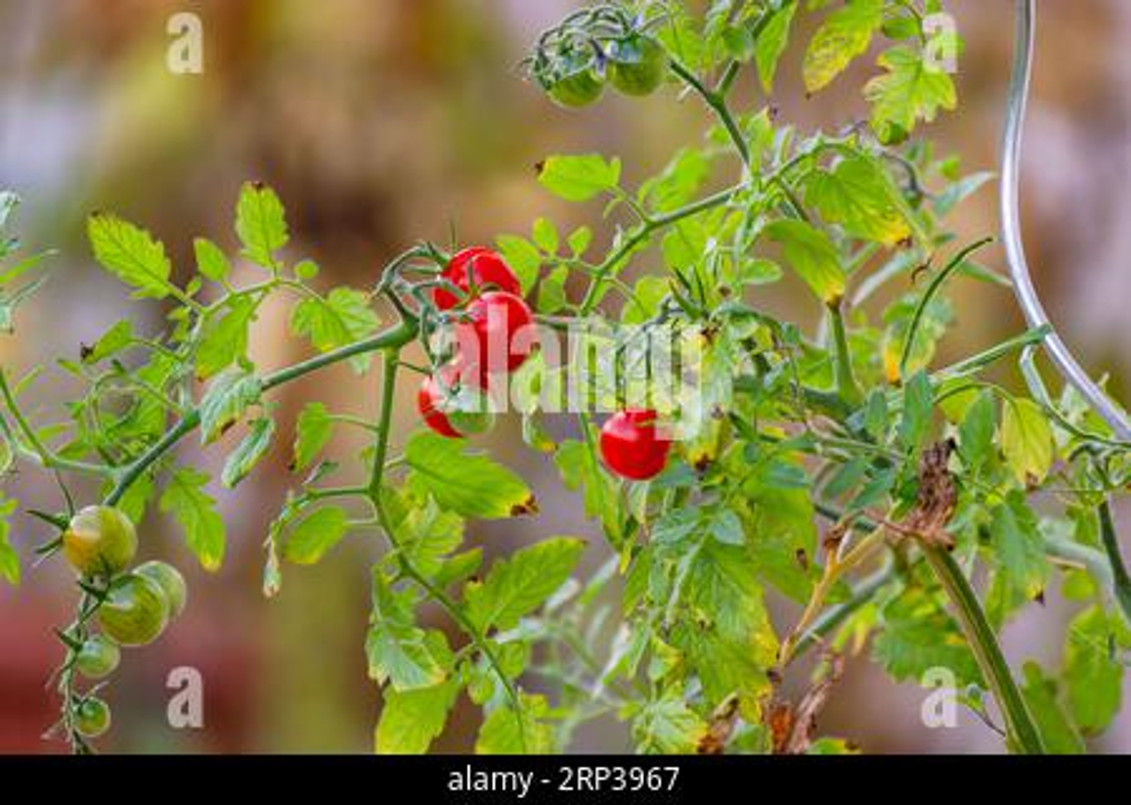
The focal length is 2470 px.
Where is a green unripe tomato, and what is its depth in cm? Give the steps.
Location: (99, 542)
Opposite edges: (64, 547), (136, 534)
Span in the image = √((136 − 64)² + (547 − 534)²) = 73 px
Physical span ≈ 2.1 cm
Depth = focal length × physical span ÷ span in the image = 2470 × 2.1 ÷ 73 = 71.1 cm
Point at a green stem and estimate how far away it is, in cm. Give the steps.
Location: (267, 383)
Opposite edges: (106, 496), (413, 323)
Span in the image = √((413 − 106)² + (496 − 323)²) = 352 px
Physical span ≈ 9.8 cm
Depth = focal length × physical span ÷ span in the image = 2470 × 9.8 ÷ 352 = 68.8 cm
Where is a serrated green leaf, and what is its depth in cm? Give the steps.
Location: (1092, 672)
Opposite edges: (1089, 610), (1097, 733)
Span in the image = √((1097 − 1089)² + (733 − 610)²) = 123 px
Physical span ≈ 4.5 cm
Depth = focal length × physical span ÷ span in the image = 2470 × 4.5 ÷ 123 = 90.4 cm
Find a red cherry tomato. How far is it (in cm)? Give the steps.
Location: (496, 335)
Opposite edges: (473, 376), (516, 298)
Span in the image = √((516 − 473)² + (376 − 298)²) = 89 px
Physical span ≈ 2.5 cm
Depth = focal length × physical span ÷ span in the image = 2470 × 2.5 ÷ 89 = 69.4 cm
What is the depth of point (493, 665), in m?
0.750
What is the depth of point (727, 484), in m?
0.713
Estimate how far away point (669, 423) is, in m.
0.706
